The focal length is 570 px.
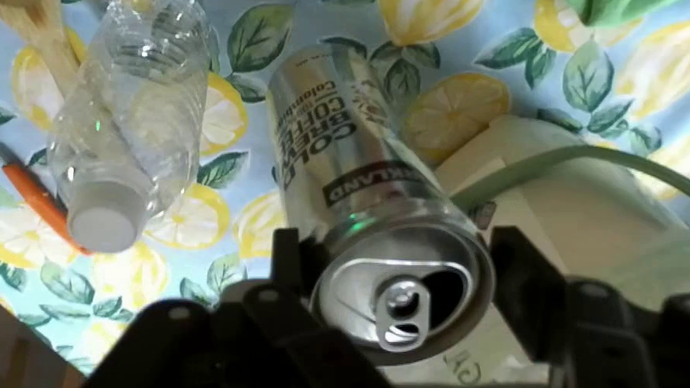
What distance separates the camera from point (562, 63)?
1.385ft

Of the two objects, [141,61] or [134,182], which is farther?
[141,61]

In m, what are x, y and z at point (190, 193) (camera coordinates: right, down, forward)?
(-0.122, 0.000, 0.442)

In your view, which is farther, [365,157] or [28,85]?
[28,85]

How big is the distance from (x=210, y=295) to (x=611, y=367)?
1.515ft

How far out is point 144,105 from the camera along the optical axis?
23.7cm

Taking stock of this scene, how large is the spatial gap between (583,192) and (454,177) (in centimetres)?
9.9

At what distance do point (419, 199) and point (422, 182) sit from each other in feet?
0.035

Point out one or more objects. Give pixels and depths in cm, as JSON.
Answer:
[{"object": "silver can", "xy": [364, 189], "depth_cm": 16.4}]

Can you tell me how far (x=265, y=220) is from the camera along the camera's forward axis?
47.2 cm

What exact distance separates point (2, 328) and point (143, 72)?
1.721 metres

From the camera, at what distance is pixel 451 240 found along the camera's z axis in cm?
15.8

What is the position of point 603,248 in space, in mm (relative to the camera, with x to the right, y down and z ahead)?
(132, 28, 306)

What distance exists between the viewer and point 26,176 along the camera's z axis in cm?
39.7

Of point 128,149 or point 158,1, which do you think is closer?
point 128,149

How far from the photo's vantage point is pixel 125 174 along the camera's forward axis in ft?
0.691

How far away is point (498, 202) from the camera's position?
0.378 meters

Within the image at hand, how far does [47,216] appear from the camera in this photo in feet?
1.380
